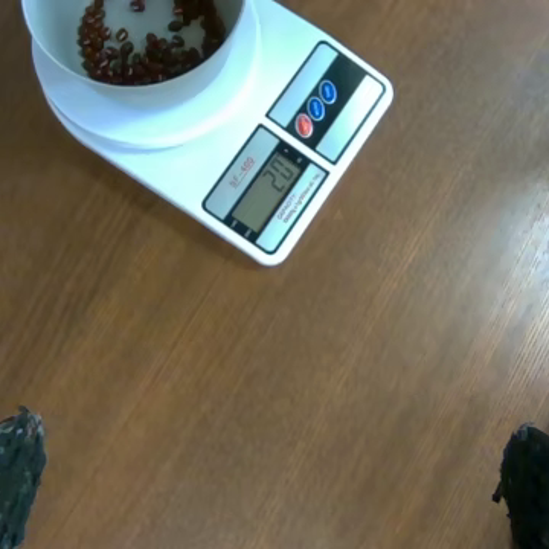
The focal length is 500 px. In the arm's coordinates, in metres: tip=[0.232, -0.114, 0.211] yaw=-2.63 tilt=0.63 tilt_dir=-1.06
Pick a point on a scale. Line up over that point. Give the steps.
Scale: at (241, 145)
Spot straight below the gripper: (279, 391)
Gap right in the picture ~ -0.026 m
Gap up in the picture ~ 0.153 m
Picture right, in the arm's axes = (cos(yaw), sin(yaw)) = (cos(-2.63), sin(-2.63)) = (-0.872, -0.490)
Picture up, in the arm's axes = (-sin(yaw), cos(yaw)) = (0.490, -0.872)
Move = gap right * picture right + gap up * picture up = -0.026 * (-0.872, -0.490) + 0.153 * (0.490, -0.872) = (0.098, -0.121) m
Goal = tip + move = (0.232, -0.114) + (0.098, -0.121) = (0.330, -0.235) m
Length of the move = sqrt(0.098**2 + (-0.121)**2) = 0.156 m
Lined up before the move (within 0.02 m)? 0.156 >= 0.02, so no
